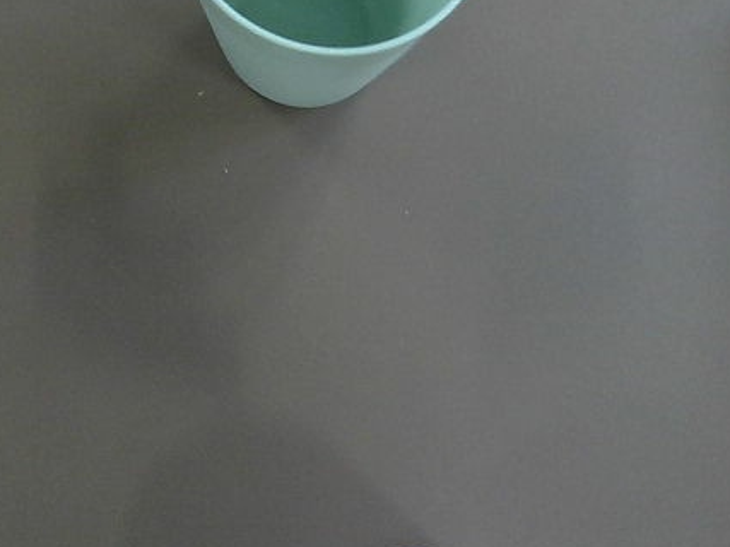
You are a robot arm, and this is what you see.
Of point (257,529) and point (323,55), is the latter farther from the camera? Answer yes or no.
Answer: No
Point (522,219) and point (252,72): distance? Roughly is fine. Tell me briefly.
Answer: Around 11 centimetres, point to point.
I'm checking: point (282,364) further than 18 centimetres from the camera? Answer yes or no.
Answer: Yes
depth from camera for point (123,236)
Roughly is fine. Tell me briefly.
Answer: Depth: 25 centimetres.
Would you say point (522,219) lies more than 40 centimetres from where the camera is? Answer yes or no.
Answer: No
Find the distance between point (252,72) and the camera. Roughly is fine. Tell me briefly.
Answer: The depth is 23 centimetres.
